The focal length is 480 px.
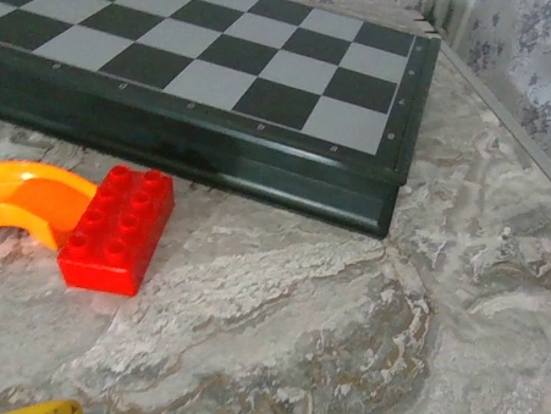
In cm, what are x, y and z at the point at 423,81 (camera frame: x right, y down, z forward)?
(9.5, -8.1, 30.6)

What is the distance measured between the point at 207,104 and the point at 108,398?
0.501ft

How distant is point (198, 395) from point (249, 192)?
0.117 meters

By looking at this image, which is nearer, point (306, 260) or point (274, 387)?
point (274, 387)

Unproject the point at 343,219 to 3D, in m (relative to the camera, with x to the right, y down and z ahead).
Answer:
(0.038, 0.007, 0.260)

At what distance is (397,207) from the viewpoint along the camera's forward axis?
279 mm

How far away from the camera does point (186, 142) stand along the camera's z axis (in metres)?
0.264

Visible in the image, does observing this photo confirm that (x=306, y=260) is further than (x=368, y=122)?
No

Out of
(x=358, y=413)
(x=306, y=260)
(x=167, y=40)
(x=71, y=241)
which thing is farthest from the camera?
(x=167, y=40)

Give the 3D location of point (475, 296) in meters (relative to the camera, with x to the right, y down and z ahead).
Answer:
(0.103, 0.046, 0.235)

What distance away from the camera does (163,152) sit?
27.3 cm

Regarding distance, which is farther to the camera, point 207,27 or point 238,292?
point 207,27

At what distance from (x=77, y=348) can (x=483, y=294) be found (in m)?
0.192

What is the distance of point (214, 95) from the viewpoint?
0.882 ft

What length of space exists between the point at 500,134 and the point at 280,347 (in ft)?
0.814

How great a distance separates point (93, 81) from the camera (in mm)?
267

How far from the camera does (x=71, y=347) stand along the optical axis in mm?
199

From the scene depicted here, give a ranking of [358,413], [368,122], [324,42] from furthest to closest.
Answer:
[324,42] > [368,122] > [358,413]

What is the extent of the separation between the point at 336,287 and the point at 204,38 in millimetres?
184

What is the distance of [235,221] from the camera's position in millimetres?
258

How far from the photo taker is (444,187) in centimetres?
29.6

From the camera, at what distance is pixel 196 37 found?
1.035ft

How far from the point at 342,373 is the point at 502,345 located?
0.267 ft
